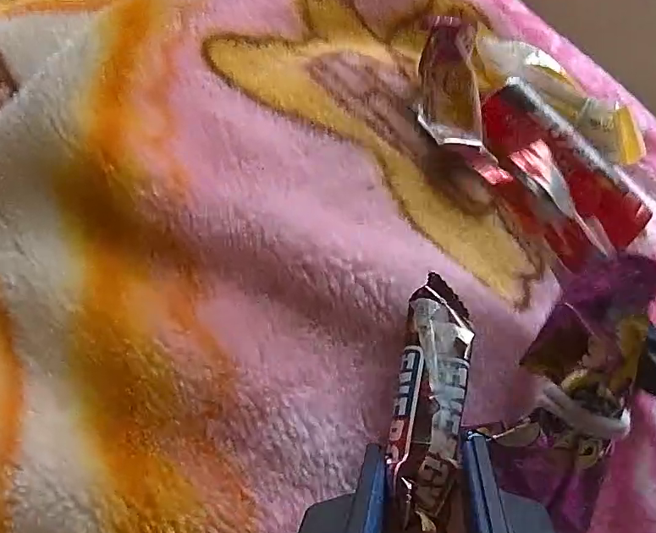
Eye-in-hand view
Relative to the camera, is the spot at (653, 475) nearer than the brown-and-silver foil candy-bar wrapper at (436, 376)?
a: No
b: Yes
a
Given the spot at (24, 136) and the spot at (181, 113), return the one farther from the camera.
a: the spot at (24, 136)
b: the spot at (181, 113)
b
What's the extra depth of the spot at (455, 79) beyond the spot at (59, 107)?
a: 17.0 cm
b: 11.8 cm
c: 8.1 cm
c
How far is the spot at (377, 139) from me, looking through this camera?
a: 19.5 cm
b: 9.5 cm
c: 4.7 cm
a
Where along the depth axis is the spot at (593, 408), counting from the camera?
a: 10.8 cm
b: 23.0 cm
a
